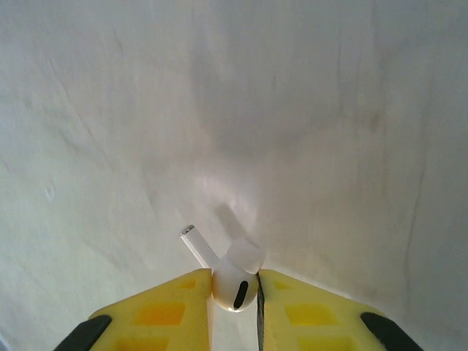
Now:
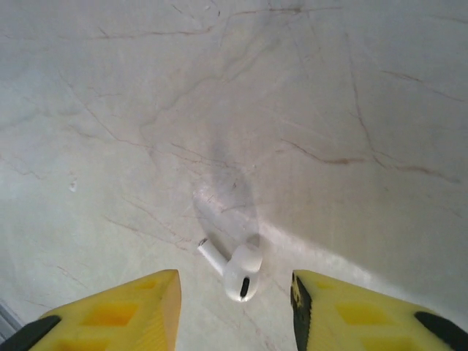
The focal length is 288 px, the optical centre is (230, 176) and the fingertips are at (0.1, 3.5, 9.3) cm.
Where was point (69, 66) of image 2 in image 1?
[66, 64]
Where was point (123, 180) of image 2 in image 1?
[112, 212]
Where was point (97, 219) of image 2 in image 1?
[73, 236]
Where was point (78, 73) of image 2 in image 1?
[76, 74]
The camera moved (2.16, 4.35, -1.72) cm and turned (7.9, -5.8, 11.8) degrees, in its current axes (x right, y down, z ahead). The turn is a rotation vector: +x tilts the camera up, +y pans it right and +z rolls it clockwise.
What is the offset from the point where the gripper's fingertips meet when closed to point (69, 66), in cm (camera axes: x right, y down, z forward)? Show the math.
Match in image 1: (66, 64)
Lens distortion: small
Without the rotation = (66, 64) rotated by (-7.9, 5.8, -11.8) degrees = (94, 141)
Disparity in y = 141 − 66 = 75 px
Pixels from centre = 141 − 176 = -35 px
Depth = (focal length × move down − pixels from centre × move ahead) ÷ disparity = (288 × 4.35 − (-35) × (-1.72)) ÷ 75 = (1252.8 − 60.2) ÷ 75 = 1192.6 ÷ 75 = 15.9 cm
Right of the camera = (x − centre x) × depth ÷ focal length = (69 − 230) × 15.9 ÷ 288 = -8.9 cm
Down from the camera = (y − centre y) × depth ÷ focal length = (66 − 176) × 15.9 ÷ 288 = -6.1 cm
Offset = (right, down, depth) − fingertips = (-8.9, -6.1, 15.9) − (0.1, 3.5, 9.3) = (-9.0, -9.6, 6.6) cm
Between the fingers? no
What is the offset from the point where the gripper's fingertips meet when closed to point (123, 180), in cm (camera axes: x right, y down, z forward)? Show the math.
Match in image 1: (112, 212)
Lens distortion: small
Without the rotation = (112, 212) rotated by (-7.9, 5.8, -11.8) degrees = (155, 272)
Disparity in y = 272 − 180 = 92 px
Pixels from centre = 272 − 176 = 96 px
Depth = (focal length × move down − pixels from centre × move ahead) ÷ disparity = (288 × 4.35 − 96 × (-1.72)) ÷ 92 = (1252.8 − (-165.12)) ÷ 92 = 1417.92 ÷ 92 = 15.4 cm
Right of the camera = (x − centre x) × depth ÷ focal length = (123 − 230) × 15.4 ÷ 288 = -5.7 cm
Down from the camera = (y − centre y) × depth ÷ focal length = (180 − 176) × 15.4 ÷ 288 = 0.2 cm
Offset = (right, down, depth) − fingertips = (-5.7, 0.2, 15.4) − (0.1, 3.5, 9.3) = (-5.8, -3.3, 6.1) cm
Between the fingers? no
